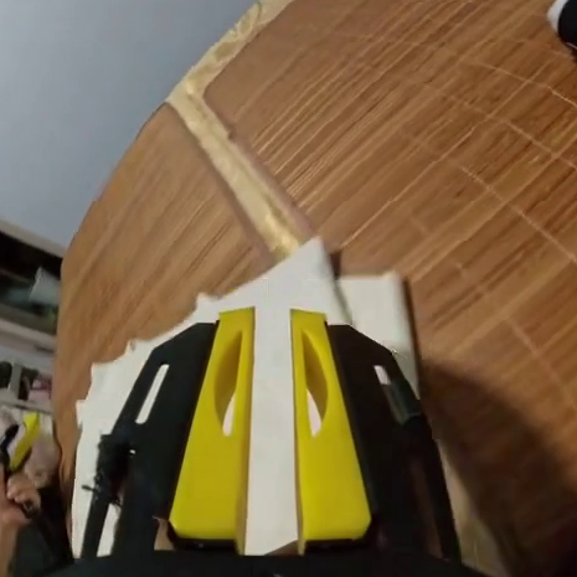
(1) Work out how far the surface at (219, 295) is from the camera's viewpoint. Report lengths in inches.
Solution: Roughly 21.2 inches.
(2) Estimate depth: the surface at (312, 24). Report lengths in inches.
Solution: Roughly 29.6 inches.
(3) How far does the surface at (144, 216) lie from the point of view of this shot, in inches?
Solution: Roughly 36.6 inches.
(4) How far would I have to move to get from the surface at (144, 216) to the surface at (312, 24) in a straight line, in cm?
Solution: Roughly 68.9 centimetres.
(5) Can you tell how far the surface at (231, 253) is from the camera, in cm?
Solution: Roughly 55.9 centimetres.
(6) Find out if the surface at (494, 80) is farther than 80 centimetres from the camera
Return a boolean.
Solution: False
